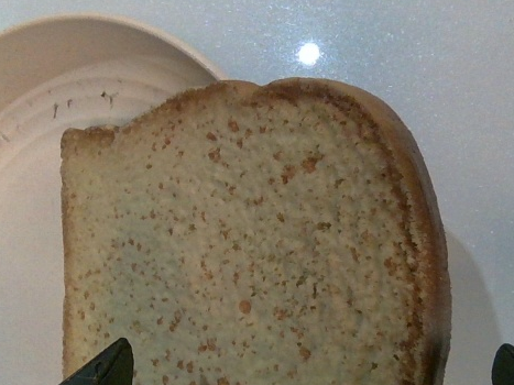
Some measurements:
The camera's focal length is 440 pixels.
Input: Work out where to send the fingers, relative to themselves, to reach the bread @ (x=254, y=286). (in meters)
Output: 0.013 metres left, 0.007 metres up, 0.018 metres forward
